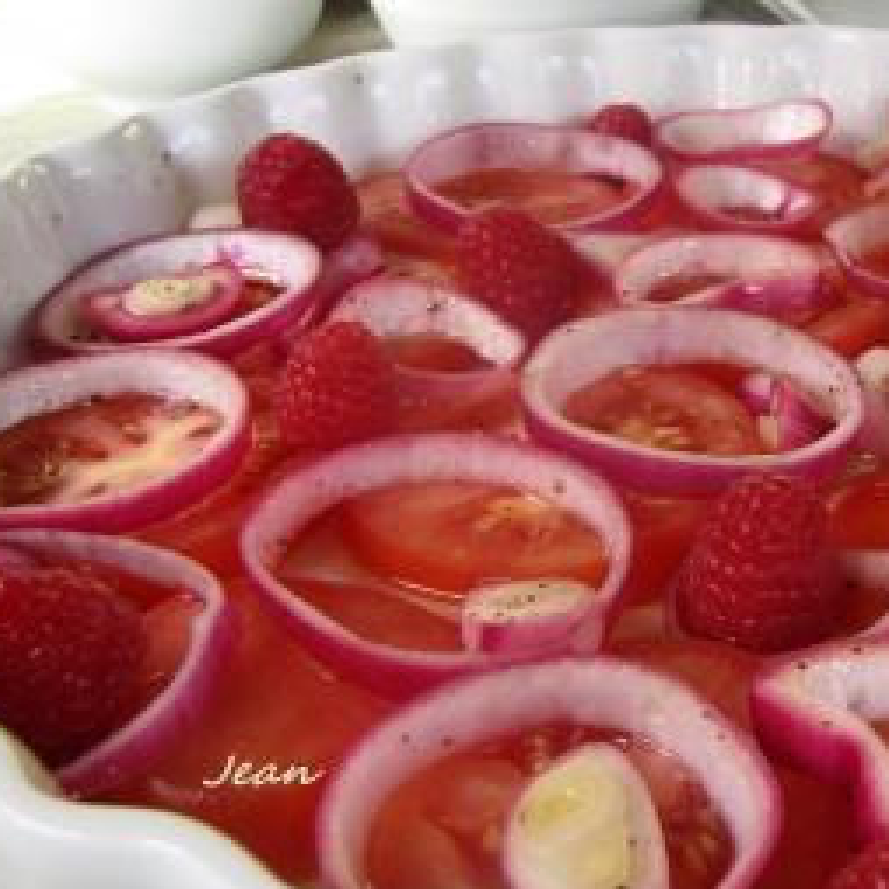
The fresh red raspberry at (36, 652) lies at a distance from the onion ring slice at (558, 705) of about 54 mm.
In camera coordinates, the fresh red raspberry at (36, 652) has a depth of 257 mm.
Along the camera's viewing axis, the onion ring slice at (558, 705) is 265 mm out.
